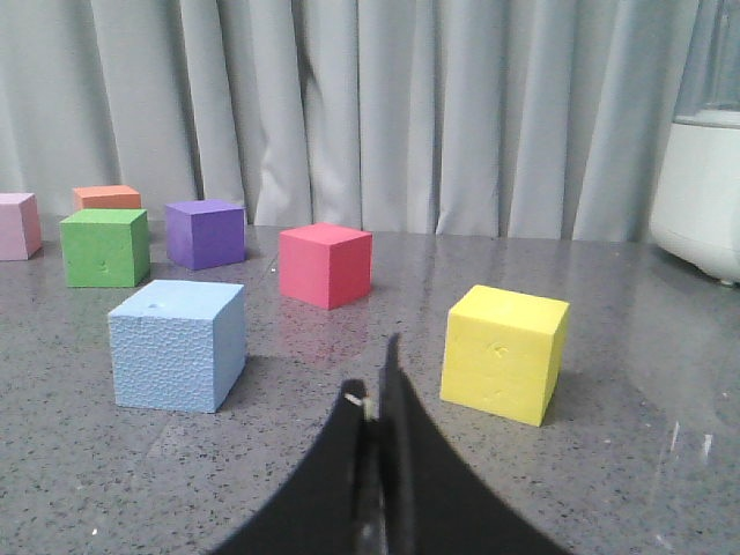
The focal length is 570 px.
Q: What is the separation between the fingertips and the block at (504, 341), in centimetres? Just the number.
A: 22.7
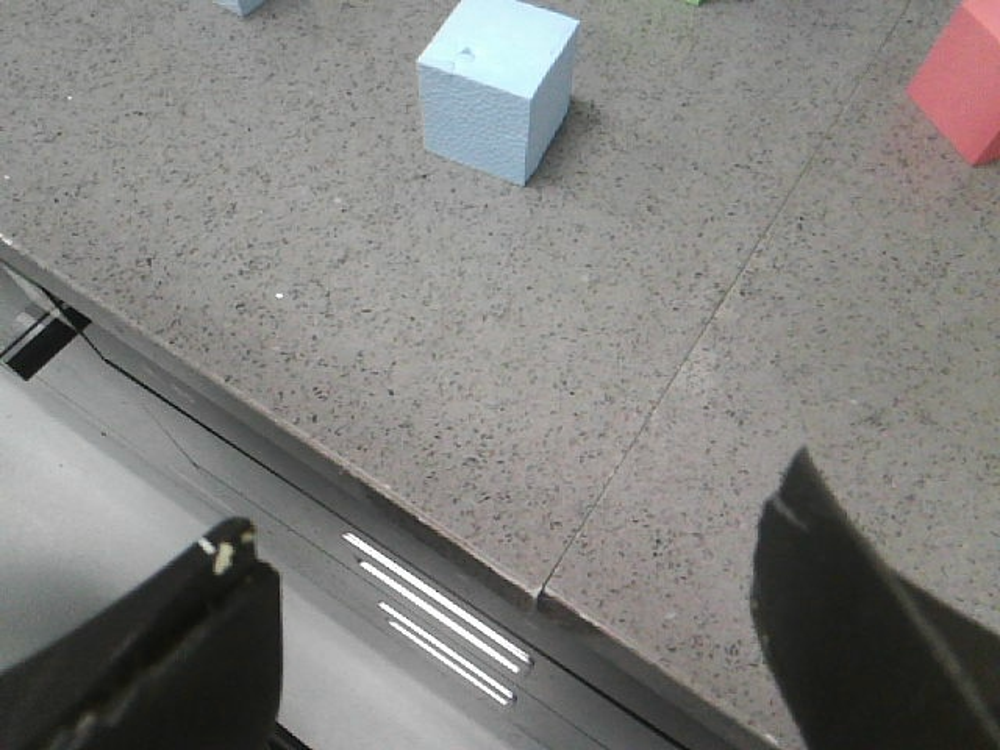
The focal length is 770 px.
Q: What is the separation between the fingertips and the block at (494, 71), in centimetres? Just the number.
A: 29.4
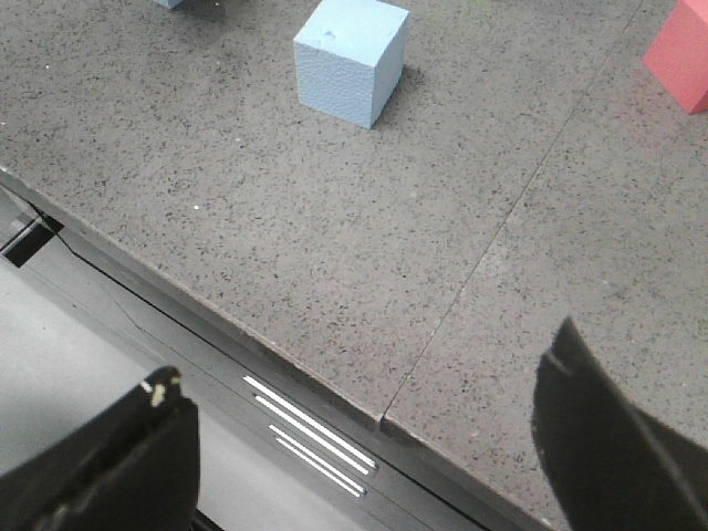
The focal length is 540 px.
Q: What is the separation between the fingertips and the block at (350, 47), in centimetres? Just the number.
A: 29.4
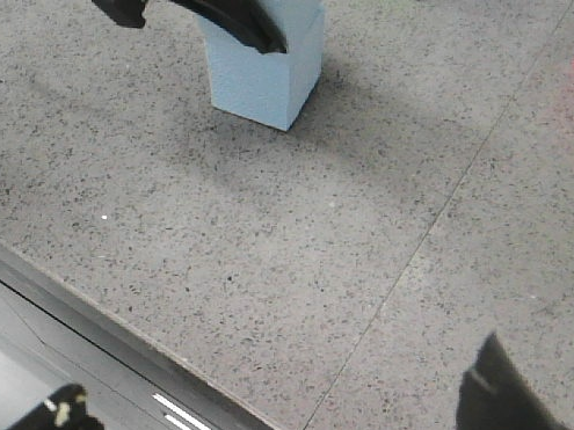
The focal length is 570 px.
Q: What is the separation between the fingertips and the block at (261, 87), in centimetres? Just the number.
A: 29.6
